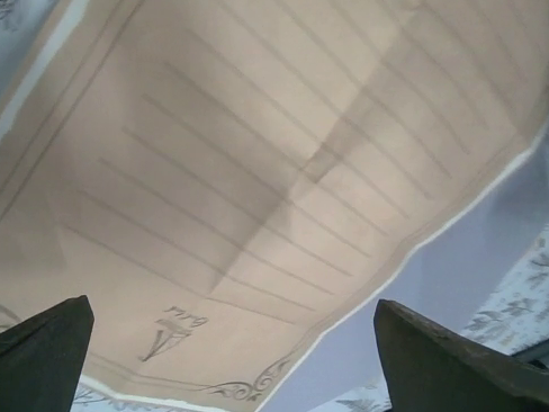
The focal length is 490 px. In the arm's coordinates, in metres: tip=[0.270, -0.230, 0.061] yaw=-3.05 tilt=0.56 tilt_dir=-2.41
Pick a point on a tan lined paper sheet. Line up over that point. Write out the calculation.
Tan lined paper sheet: at (269, 119)
Spot straight below the gripper: (174, 237)
Offset right in the image ≈ 0.040 m
Offset up in the image ≈ 0.042 m
Image right, in the arm's axes = (cos(yaw), sin(yaw)) = (cos(-3.05), sin(-3.05)) = (-0.996, -0.091)
Image up, in the arm's axes = (-sin(yaw), cos(yaw)) = (0.091, -0.996)
Move = offset right × image right + offset up × image up = 0.040 × (-0.996, -0.091) + 0.042 × (0.091, -0.996) = (-0.036, -0.045) m
Goal = tip + move = (0.270, -0.230) + (-0.036, -0.045) = (0.234, -0.275) m
Distance to move = √((-0.036)² + (-0.045)²) = 0.058 m
Lined up before moving (within 0.02 m)? 0.058 ≥ 0.02, so no
